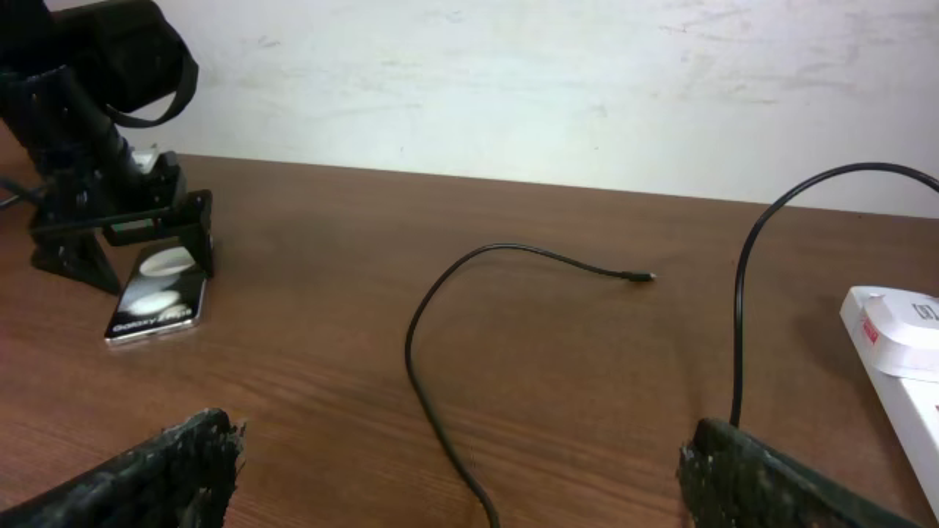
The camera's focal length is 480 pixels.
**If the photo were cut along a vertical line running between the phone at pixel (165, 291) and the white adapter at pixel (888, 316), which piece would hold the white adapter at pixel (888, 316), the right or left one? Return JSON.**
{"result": "right"}

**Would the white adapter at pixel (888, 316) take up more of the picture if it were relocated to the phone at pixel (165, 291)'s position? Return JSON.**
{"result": "no"}

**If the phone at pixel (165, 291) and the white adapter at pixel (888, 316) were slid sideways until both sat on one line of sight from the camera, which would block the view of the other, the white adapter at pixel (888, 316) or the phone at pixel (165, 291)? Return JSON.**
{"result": "the white adapter"}

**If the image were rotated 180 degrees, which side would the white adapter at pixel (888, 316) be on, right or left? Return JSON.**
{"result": "left"}

